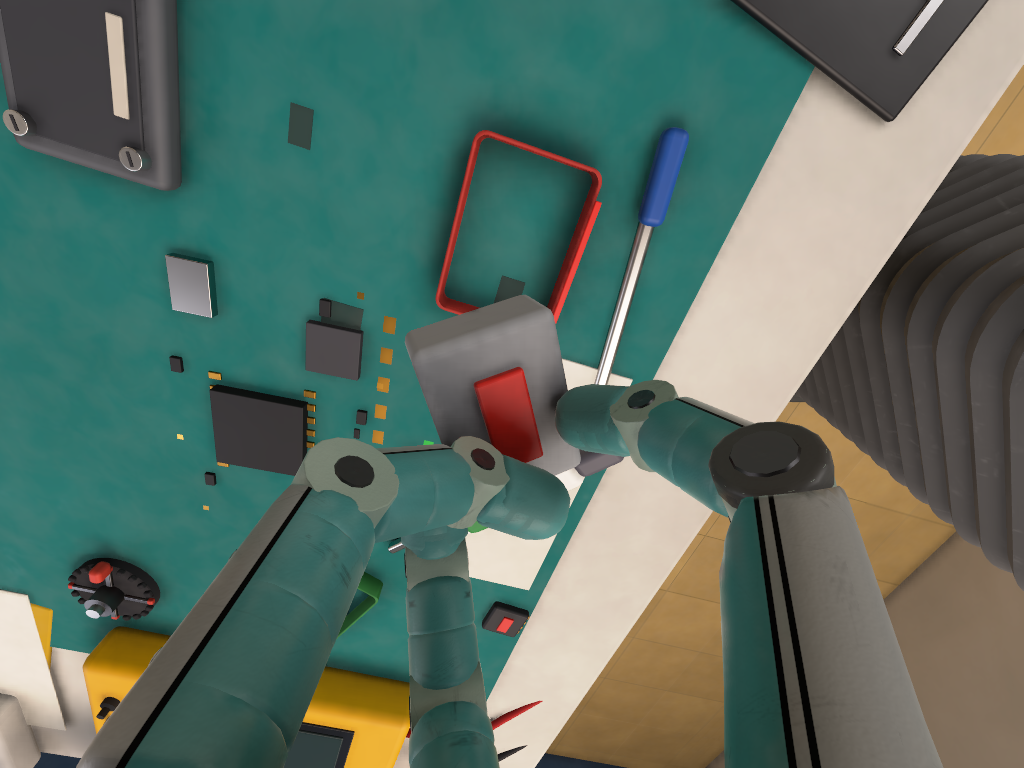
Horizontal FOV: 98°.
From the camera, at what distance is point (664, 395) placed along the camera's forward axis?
4.01 inches

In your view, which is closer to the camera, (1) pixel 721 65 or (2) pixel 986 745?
(1) pixel 721 65

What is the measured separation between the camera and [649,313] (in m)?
0.403

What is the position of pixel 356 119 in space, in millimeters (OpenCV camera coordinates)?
(-118, -200, 336)

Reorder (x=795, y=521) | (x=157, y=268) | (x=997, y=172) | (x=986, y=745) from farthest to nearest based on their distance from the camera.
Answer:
(x=986, y=745) → (x=997, y=172) → (x=157, y=268) → (x=795, y=521)

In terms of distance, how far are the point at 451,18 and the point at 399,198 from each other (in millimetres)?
126

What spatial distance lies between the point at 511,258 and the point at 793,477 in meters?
0.340

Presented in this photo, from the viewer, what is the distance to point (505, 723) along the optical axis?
2.413 feet

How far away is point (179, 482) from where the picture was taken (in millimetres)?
501

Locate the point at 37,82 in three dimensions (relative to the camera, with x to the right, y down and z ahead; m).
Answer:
(-0.326, -0.207, 0.305)

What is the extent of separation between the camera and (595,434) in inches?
4.42

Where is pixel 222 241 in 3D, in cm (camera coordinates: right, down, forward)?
(-24.7, -12.2, 37.9)

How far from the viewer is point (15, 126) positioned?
311mm

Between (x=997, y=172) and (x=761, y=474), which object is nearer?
(x=761, y=474)

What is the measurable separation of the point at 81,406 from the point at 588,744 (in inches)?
103.41

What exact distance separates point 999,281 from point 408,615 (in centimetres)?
59.5

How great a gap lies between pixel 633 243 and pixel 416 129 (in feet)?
0.635

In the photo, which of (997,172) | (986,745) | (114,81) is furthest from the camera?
(986,745)

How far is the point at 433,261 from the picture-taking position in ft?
1.260

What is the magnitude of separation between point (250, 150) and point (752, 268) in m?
0.425

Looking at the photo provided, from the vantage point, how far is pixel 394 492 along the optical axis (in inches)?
3.21

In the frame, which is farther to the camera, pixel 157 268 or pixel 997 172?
pixel 997 172

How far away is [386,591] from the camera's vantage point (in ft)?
1.905
